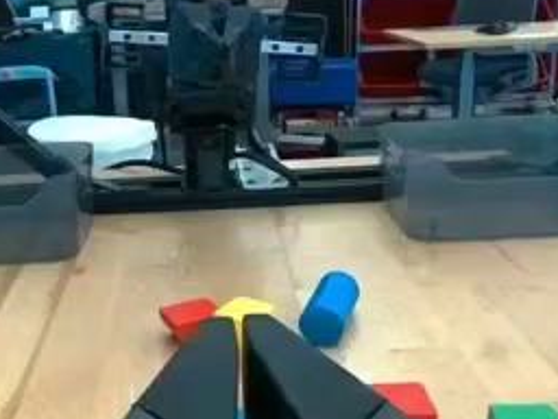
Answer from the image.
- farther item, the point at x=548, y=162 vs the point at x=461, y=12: the point at x=461, y=12
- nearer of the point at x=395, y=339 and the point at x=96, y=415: the point at x=96, y=415
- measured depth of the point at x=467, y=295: 22.1 in
